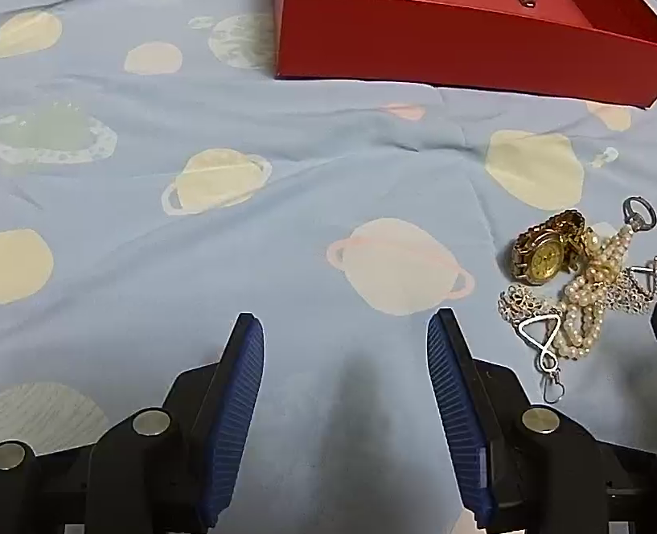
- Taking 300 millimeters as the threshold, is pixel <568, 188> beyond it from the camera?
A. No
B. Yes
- A
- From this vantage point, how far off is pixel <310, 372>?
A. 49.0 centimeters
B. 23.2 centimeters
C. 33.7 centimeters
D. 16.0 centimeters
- D
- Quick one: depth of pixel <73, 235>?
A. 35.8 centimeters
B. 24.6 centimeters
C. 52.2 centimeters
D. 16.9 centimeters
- D
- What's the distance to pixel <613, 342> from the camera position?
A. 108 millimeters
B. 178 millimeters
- B
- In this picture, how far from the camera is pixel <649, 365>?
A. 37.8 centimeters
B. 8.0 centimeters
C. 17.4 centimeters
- C
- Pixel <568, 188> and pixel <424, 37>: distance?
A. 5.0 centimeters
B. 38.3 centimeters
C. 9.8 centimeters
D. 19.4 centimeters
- C
